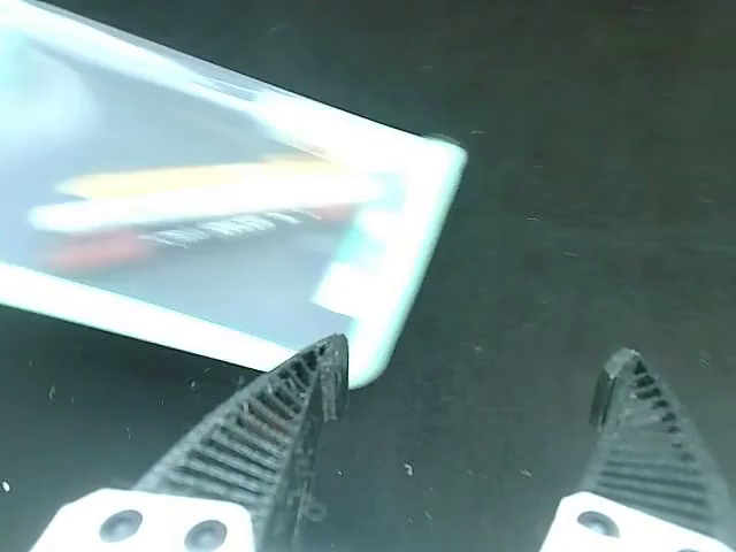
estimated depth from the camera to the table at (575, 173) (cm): 26
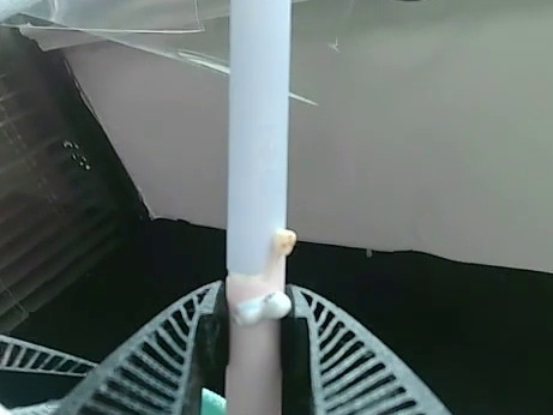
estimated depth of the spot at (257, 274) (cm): 13
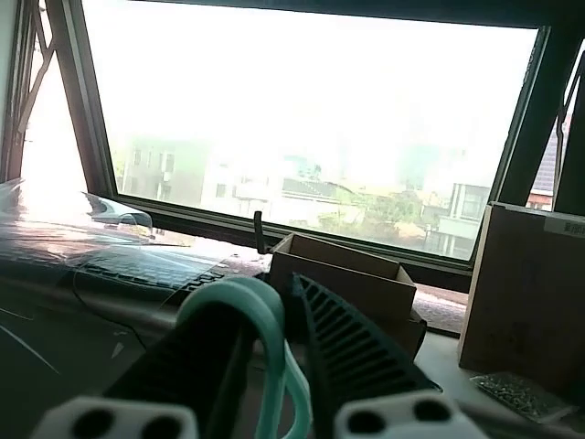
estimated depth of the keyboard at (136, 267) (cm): 47
